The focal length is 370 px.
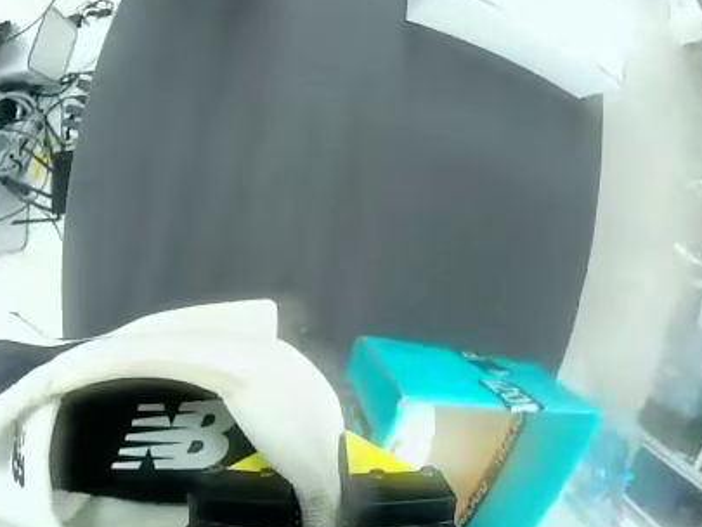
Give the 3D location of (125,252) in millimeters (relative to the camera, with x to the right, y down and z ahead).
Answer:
(-249, -18, 354)

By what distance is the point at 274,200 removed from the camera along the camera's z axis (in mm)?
382

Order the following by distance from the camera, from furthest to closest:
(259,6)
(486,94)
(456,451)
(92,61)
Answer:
(92,61)
(456,451)
(486,94)
(259,6)

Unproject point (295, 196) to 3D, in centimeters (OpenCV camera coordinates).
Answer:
(-5.9, -7.2, 38.6)

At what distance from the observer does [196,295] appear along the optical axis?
378mm

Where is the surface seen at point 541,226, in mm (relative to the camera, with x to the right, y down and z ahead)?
(261, -56, 454)

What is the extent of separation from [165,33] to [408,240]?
0.381m

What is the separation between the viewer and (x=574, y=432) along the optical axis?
1.194 ft

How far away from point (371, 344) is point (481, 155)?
0.264 meters

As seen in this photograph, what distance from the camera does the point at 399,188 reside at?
40.7cm

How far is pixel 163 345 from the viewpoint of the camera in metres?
0.093

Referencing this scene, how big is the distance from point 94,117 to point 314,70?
259 mm

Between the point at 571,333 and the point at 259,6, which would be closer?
the point at 259,6

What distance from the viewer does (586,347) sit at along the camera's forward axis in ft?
1.583

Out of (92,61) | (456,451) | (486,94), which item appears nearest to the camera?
(486,94)

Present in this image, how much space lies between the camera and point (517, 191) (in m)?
0.440

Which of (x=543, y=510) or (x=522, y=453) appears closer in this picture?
(x=543, y=510)

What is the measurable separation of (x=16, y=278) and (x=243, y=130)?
1180mm

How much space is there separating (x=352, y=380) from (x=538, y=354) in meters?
0.293

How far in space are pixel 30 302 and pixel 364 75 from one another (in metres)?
1.288

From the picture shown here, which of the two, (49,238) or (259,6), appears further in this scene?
(49,238)

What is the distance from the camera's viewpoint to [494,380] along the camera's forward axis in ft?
1.168

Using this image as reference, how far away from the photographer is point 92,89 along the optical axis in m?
0.317
